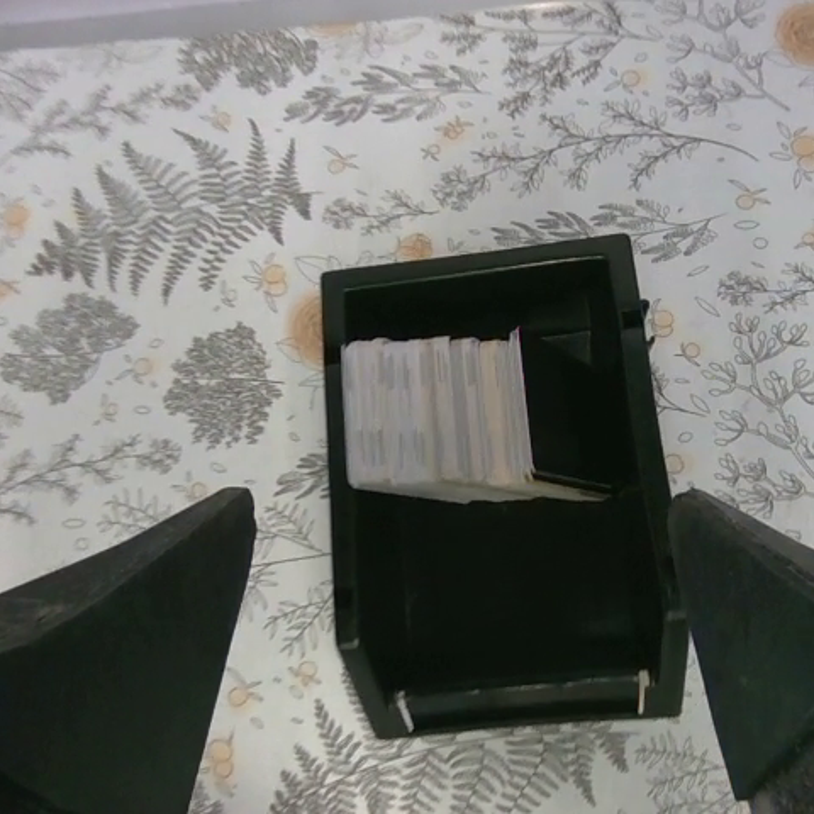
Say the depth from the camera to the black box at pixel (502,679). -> About 27.8 cm
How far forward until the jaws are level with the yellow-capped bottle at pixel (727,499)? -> Not in the image
